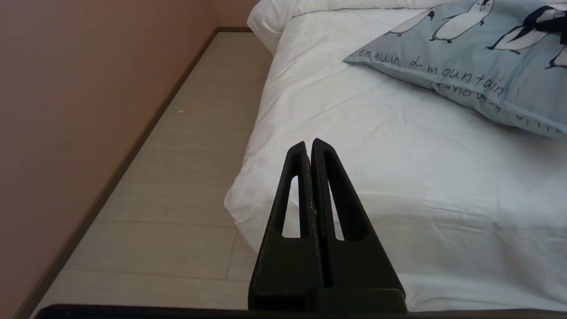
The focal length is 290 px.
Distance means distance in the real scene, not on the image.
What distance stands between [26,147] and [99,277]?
1.514ft

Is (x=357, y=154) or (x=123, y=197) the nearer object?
(x=357, y=154)

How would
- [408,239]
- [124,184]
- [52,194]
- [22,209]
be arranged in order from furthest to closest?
[124,184] → [52,194] → [22,209] → [408,239]

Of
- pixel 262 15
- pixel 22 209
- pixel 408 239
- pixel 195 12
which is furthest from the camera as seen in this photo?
pixel 195 12

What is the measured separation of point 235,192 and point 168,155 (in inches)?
38.75

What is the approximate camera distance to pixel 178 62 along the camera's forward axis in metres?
1.79

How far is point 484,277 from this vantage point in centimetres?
50.9

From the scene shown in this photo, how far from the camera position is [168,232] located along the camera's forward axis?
1.05 metres

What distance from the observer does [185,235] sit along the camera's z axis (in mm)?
1043

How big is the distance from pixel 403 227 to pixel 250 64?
181.6cm

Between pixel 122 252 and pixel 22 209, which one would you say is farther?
pixel 122 252

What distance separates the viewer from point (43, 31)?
0.88 metres

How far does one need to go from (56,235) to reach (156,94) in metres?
0.87

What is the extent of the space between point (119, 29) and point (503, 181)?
1451mm

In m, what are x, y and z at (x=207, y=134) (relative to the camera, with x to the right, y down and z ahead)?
(-0.394, -0.155, 1.474)

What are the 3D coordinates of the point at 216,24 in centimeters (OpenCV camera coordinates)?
(-58.8, -122.7, 250.1)

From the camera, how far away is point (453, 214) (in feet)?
1.43

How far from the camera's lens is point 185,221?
1087mm

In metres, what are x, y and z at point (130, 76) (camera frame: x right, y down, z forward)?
(-0.710, -0.403, 1.311)

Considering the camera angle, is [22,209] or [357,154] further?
[22,209]

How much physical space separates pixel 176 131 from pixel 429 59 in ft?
4.14

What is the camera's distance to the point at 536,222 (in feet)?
1.39

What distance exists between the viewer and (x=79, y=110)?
1022mm
